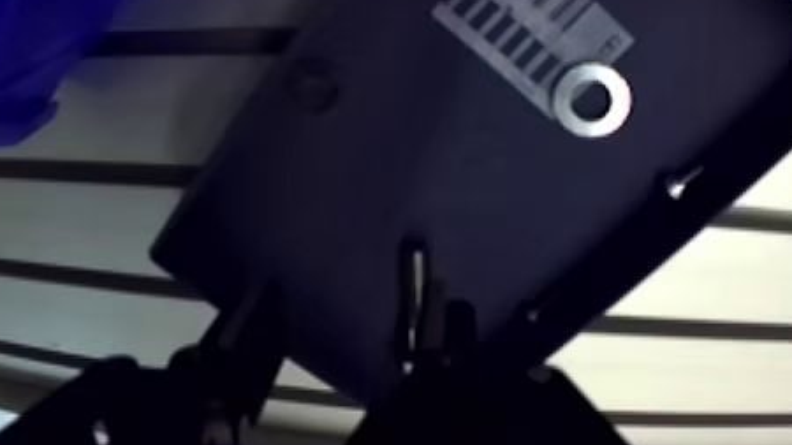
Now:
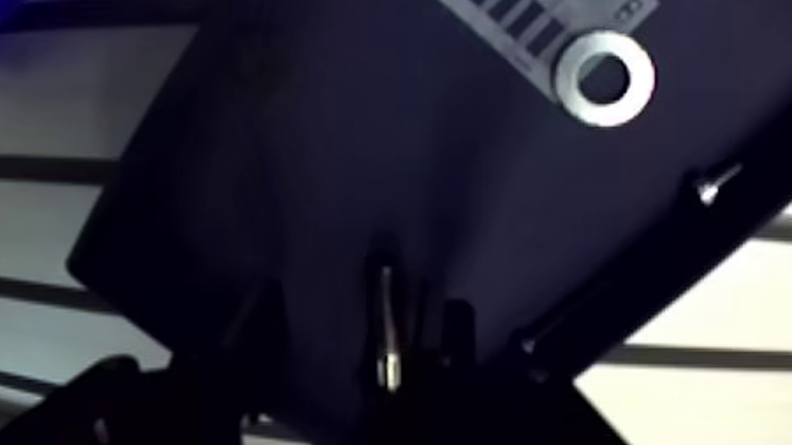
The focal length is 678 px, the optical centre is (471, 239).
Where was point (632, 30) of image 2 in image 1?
[613, 62]
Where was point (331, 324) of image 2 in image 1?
[370, 300]
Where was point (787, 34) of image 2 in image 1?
[739, 61]
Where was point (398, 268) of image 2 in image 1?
[426, 253]
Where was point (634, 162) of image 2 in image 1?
[616, 166]
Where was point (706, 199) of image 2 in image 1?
[674, 194]
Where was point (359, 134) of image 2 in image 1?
[397, 145]
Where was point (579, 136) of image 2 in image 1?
[571, 145]
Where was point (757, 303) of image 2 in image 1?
[724, 281]
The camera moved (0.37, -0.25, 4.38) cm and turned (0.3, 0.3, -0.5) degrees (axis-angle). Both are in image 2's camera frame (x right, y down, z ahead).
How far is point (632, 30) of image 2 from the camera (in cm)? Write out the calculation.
Match in image 1: (613, 62)
Lens distortion: too large to triangulate
Estimated depth ≈ 15.2 cm
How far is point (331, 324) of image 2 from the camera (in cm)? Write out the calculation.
Match in image 1: (370, 300)
Lens distortion: small
Corrected for the turn = (370, 300) rotated by (-0.3, -0.3, 0.5) degrees = (366, 303)
Disparity in x = 366 - 331 = 35 px
Pixels from centre = 366 - 471 = -105 px
Depth = (focal length · move right - pixels from centre · move ahead) / disparity = (678 · 0.37 - (-105) · 4.38) / 35 = (250.86 - (-459.9)) / 35 = 710.76 / 35 = 20.3 cm
